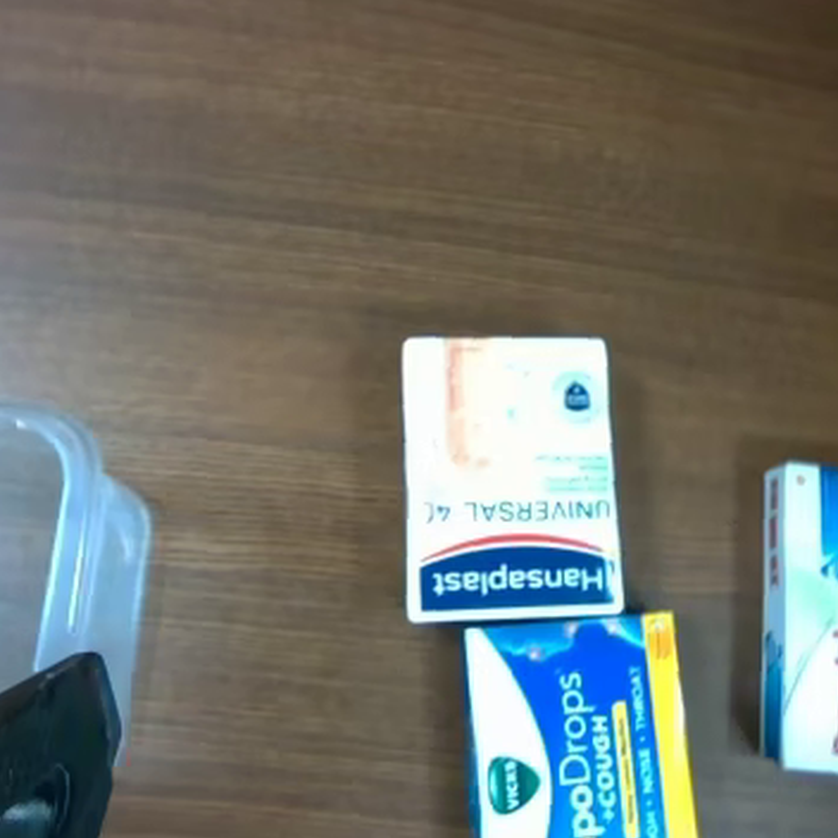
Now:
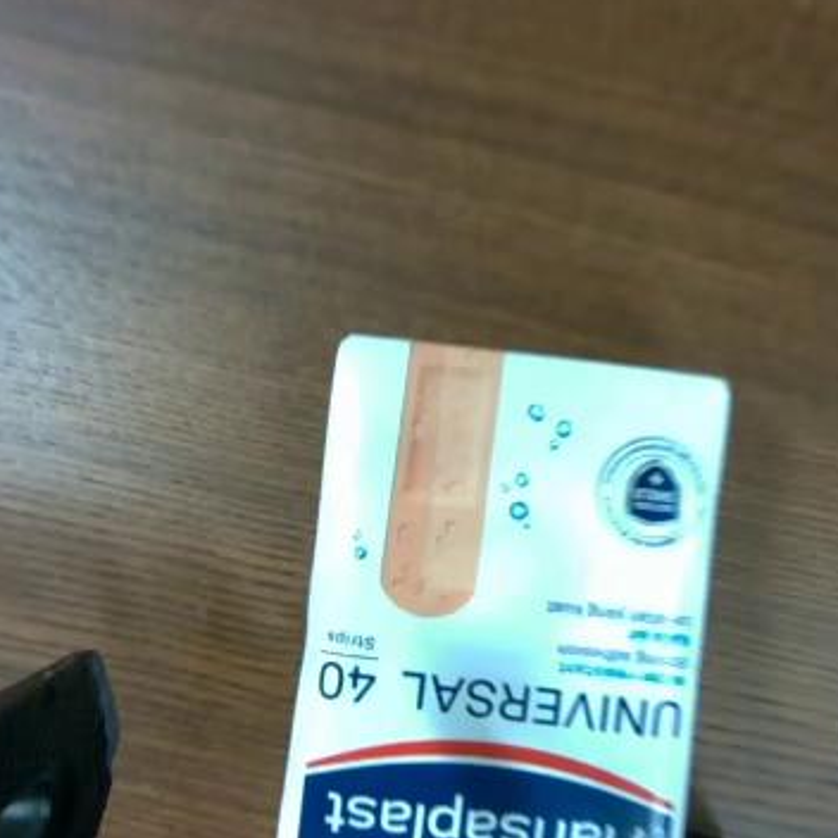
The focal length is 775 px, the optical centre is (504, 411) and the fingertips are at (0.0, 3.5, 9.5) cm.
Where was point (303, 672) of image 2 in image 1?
[410, 511]
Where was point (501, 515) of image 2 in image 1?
[502, 417]
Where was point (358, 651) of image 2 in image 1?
[439, 495]
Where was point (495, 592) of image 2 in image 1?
[506, 455]
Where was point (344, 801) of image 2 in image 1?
[442, 577]
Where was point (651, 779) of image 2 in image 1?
[599, 540]
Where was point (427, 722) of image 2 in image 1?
[480, 527]
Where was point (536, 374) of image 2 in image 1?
[508, 346]
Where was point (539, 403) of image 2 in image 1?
[512, 360]
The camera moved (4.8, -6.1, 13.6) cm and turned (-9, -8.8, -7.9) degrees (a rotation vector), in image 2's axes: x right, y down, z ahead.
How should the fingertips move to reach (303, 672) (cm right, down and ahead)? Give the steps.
Match in image 1: (410, 511)
Lens distortion: small
Without the rotation = (410, 511) rotated by (9, 8.8, 7.9) degrees = (525, 383)
Parallax in y = 383 - 672 = -289 px
Pixels from centre = 383 - 411 = -28 px
Depth = (focal length * move down - pixels from centre * move ahead) / parallax = (775 * (-6.1) - (-28) * 13.6) / (-289) = (-4727.5 - (-380.8)) / (-289) = -4346.7 / (-289) = 15.0 cm
Right of the camera = (x - centre x) * depth / focal length = (303 - 504) * 15.0 / 775 = -3.9 cm
Down from the camera = (y - centre y) * depth / focal length = (672 - 411) * 15.0 / 775 = 5.1 cm
From the fingertips = (right, down, depth) - fingertips = (-3.9, 5.1, 15.0) - (0.0, 3.5, 9.5) = (-3.9, 1.6, 5.5) cm
Would the fingertips close on that exact spot? no
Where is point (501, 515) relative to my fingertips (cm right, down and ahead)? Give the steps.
Match in image 1: (502, 417)
Lens distortion: small
Without the rotation = (502, 417) rotated by (9, 8.8, 7.9) degrees = (630, 302)
Parallax in y = 302 - 515 = -213 px
Pixels from centre = 302 - 411 = -109 px
Depth = (focal length * move down - pixels from centre * move ahead) / parallax = (775 * (-6.1) - (-109) * 13.6) / (-213) = (-4727.5 - (-1482.4)) / (-213) = -3245.1 / (-213) = 15.2 cm
Right of the camera = (x - centre x) * depth / focal length = (501 - 504) * 15.2 / 775 = -0.1 cm
Down from the camera = (y - centre y) * depth / focal length = (515 - 411) * 15.2 / 775 = 2.0 cm
From the fingertips = (right, down, depth) - fingertips = (-0.1, 2.0, 15.2) - (0.0, 3.5, 9.5) = (-0.1, -1.5, 5.7) cm
Would the fingertips close on that exact spot? no
